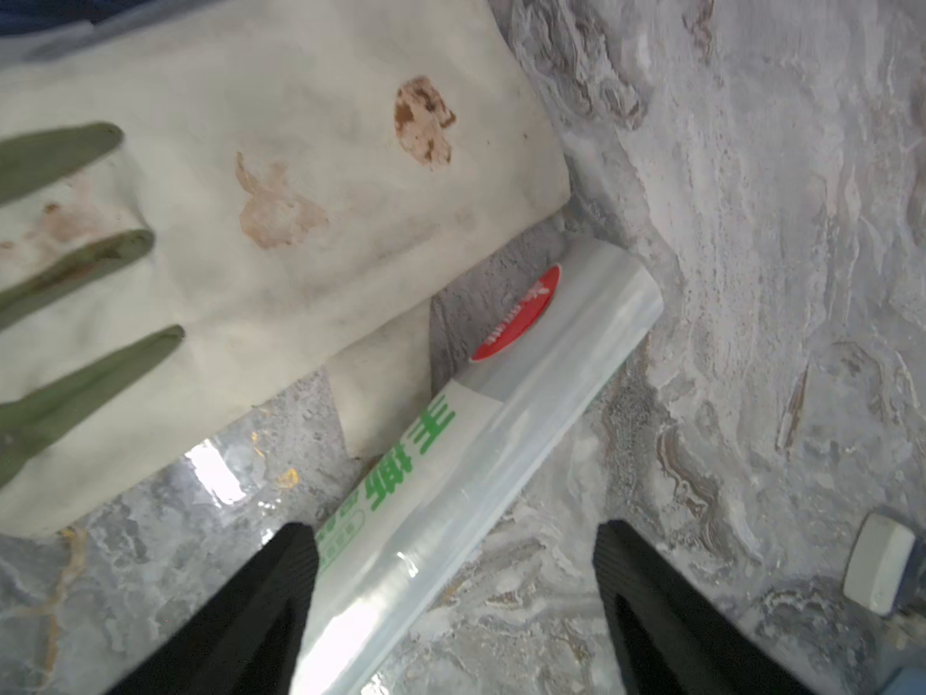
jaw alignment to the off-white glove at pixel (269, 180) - left 7.6 centimetres, then up 6.7 centimetres
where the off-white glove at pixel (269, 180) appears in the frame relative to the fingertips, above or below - above
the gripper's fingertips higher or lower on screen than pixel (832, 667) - higher
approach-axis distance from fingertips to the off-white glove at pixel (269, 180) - 10.4 centimetres
